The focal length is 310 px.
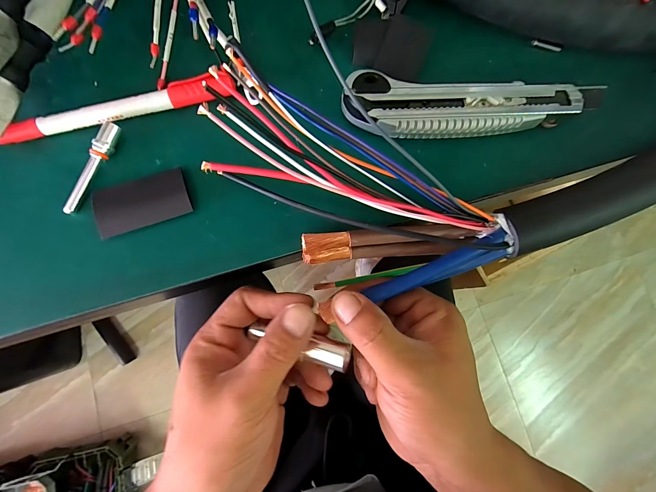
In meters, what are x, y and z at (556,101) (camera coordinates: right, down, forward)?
(0.146, -0.092, 0.198)

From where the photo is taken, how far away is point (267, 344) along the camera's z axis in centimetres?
16.6

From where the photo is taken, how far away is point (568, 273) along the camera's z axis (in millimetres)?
1053

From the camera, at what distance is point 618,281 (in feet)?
3.49

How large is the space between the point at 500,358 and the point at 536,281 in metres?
0.29

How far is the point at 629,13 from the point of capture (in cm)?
20.1

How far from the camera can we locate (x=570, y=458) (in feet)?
3.22

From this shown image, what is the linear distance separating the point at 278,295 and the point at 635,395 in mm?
1434

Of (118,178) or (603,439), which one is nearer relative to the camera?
(118,178)

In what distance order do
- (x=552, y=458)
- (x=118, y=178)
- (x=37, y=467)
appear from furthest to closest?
(x=552, y=458), (x=37, y=467), (x=118, y=178)

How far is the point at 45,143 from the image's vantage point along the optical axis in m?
0.18

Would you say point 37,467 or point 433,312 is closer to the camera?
point 433,312

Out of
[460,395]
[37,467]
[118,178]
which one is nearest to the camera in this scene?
[460,395]

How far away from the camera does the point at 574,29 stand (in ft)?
0.69

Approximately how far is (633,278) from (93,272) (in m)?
1.49

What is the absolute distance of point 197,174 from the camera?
0.19 metres

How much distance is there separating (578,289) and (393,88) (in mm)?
1197

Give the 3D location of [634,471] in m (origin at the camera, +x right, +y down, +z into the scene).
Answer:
(0.988, 0.729, 1.003)

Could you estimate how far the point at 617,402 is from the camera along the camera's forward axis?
3.414ft

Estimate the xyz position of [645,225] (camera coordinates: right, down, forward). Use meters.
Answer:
(1.083, -0.070, 1.059)

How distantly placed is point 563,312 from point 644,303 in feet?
1.05

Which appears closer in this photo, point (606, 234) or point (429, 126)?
point (429, 126)

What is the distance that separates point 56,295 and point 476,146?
27.5 centimetres
